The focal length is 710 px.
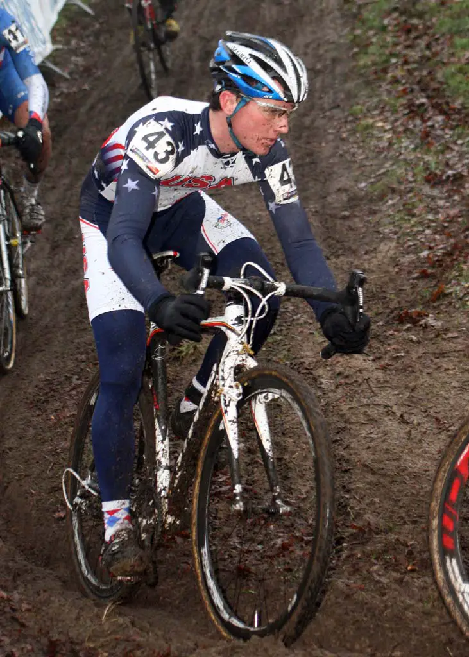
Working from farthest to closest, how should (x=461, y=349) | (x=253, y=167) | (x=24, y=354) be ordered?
(x=24, y=354) > (x=461, y=349) > (x=253, y=167)

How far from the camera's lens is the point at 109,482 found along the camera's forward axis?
13.0 ft

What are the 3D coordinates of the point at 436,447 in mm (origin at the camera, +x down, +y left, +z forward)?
(802, -1362, 4805)

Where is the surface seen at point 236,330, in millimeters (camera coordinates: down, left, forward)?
(11, -9, 3391)

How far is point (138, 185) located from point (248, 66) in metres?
0.79

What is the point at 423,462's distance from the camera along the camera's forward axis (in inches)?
184

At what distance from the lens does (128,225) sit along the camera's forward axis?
3521 millimetres

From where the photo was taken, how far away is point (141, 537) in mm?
3898

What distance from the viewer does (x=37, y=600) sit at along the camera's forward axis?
150 inches

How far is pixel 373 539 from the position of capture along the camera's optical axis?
4.14 meters

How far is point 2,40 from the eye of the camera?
7.44m

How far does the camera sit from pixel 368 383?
5652 millimetres

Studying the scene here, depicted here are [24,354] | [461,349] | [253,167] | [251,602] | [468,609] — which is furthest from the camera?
[24,354]

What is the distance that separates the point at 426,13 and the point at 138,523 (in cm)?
1148

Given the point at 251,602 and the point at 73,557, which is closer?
the point at 251,602

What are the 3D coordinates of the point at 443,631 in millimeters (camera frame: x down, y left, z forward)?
(1433, -988, 3379)

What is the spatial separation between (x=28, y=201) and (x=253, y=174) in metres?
4.14

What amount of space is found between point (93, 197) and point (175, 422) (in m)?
1.46

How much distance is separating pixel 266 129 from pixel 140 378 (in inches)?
59.4

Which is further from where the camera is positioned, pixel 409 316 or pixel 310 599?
pixel 409 316

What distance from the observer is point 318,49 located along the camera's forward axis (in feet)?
43.2

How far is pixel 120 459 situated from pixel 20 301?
391 centimetres

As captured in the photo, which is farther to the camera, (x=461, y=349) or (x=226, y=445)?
(x=461, y=349)
